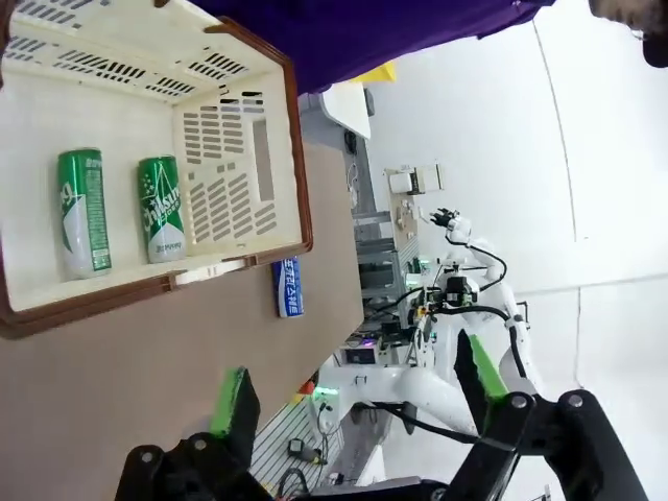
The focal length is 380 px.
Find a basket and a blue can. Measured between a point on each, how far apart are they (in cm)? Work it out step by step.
Basket: at (133, 78), depth ≈ 38.4 cm
Blue can: at (286, 270), depth ≈ 74.9 cm
Difference in the image plane ≈ 29.0 cm
Depth difference = 74.9 - 38.4 = 36.5 cm
Straight-line distance = √(difference in the image plane² + depth difference²) = √(29.0² + 36.5²) = 46.6 cm
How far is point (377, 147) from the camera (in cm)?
450.5
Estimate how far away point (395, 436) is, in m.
3.963
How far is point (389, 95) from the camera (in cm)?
428.9
